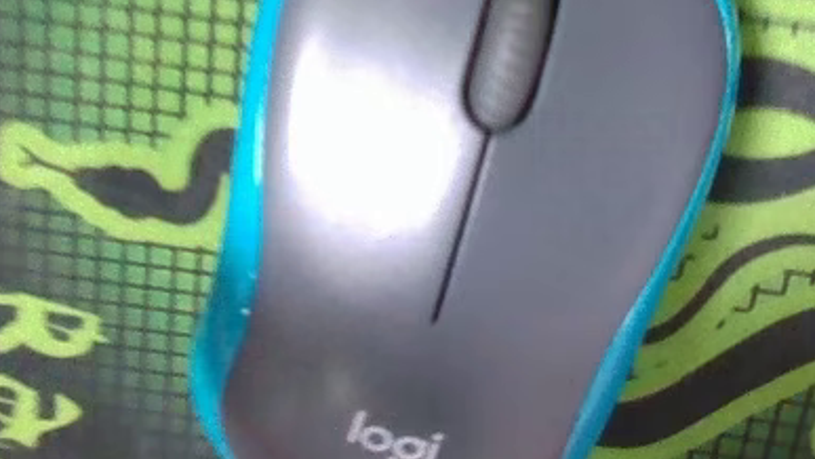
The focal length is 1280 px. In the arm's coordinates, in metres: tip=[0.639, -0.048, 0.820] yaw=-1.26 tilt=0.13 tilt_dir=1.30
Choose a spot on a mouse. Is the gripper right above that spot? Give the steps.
Mouse: at (493, 74)
Going straight down, the gripper lands at: (443, 254)
Offset right in the picture ≈ 0.005 m
Offset up in the picture ≈ 0.021 m
Picture right, in the arm's axes = (cos(yaw), sin(yaw)) = (cos(-1.26), sin(-1.26)) = (0.306, -0.952)
Picture up, in the arm's axes = (-sin(yaw), cos(yaw)) = (0.952, 0.306)
Move = offset right · picture right + offset up · picture up = 0.005 · (0.306, -0.952) + 0.021 · (0.952, 0.306) = (0.022, 0.002) m
New position = tip + move = (0.639, -0.048) + (0.022, 0.002) = (0.661, -0.046) m
Length of the move = √(0.022² + 0.002²) = 0.022 m
Lined up (within 0.02 m)? 0.022 ≥ 0.02, so no
